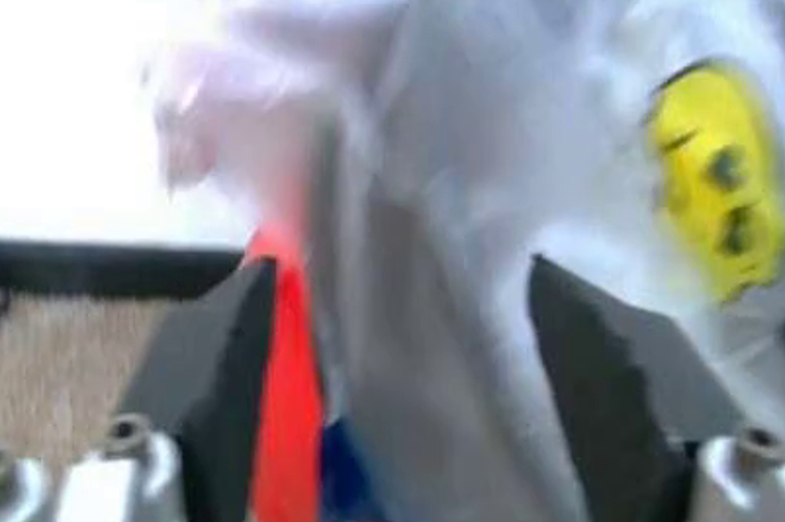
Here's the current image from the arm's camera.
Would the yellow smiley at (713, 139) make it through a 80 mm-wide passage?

Yes.

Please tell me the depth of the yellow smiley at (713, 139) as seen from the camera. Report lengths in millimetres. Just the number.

239

